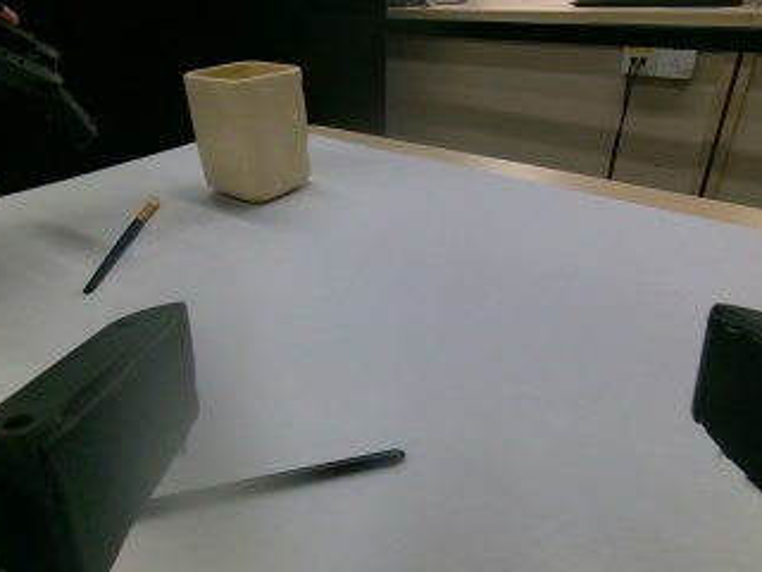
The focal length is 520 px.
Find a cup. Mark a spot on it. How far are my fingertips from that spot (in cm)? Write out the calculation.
Where the fingertips would meet: pixel (437, 315), depth: about 11.2 cm
Cup: pixel (244, 94), depth: about 42.2 cm
Ahead = object depth - fingertip depth = 42.2 - 11.2 = 31.0 cm
Right of the fingertips: about -13.4 cm
Down from the fingertips: about -16.3 cm
Distance = sqrt(ahead^2 + right^2 + down^2) = sqrt(31.0^2 + (-13.4)^2 + (-16.3)^2) = 37.5 cm
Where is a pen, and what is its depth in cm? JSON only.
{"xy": [151, 208], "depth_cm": 46.8}
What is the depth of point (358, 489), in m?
0.214
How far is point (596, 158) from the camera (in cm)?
149.4
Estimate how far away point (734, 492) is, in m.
0.205
